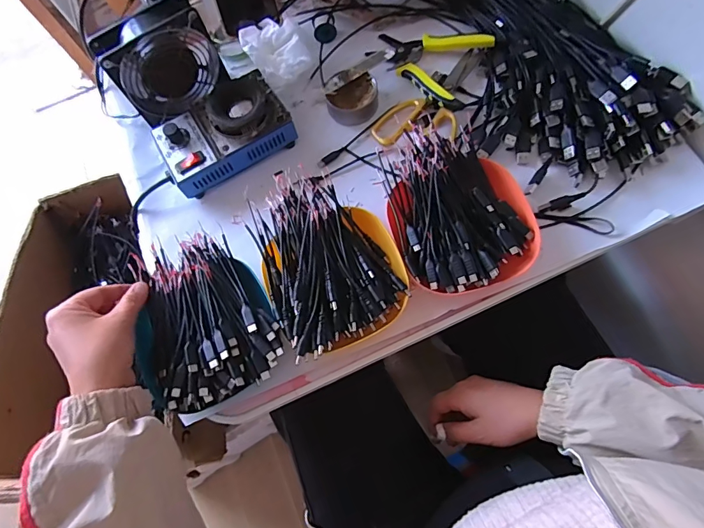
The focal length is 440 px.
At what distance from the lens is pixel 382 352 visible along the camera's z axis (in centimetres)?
43.8

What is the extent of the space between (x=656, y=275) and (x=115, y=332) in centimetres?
67.4

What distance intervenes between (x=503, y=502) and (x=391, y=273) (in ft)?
0.715

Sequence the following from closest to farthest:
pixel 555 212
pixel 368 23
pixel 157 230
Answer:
pixel 555 212 → pixel 157 230 → pixel 368 23

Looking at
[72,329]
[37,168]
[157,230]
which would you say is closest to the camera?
[72,329]

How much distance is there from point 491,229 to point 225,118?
1.021 ft

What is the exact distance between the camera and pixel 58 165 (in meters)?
1.195

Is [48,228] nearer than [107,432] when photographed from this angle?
No

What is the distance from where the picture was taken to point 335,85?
52.2cm

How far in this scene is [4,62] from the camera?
1406 millimetres

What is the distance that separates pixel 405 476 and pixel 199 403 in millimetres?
258

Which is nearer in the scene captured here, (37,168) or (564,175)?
(564,175)

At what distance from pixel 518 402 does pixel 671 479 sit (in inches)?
6.29

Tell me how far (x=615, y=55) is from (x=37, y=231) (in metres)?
0.856

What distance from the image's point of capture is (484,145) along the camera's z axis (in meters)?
0.483

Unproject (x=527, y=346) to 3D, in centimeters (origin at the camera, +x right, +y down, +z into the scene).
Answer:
(20.9, 9.8, 51.8)

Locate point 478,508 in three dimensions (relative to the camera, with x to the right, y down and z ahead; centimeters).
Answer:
(10.5, 20.2, 36.0)

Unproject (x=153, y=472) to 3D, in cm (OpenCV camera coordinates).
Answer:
(-14.6, 15.3, 32.1)

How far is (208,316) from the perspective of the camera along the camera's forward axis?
41.9 cm

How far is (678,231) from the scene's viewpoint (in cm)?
53.7

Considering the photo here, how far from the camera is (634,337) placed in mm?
723

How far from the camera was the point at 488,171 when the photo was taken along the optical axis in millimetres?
455

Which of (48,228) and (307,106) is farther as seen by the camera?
(48,228)
